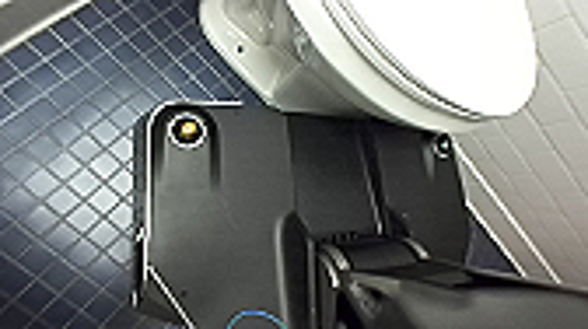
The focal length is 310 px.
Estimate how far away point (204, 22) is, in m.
0.777
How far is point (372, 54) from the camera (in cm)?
43.5
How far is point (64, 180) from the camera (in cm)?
64.6
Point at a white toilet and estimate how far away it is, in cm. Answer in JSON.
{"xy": [421, 64], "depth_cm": 44.2}
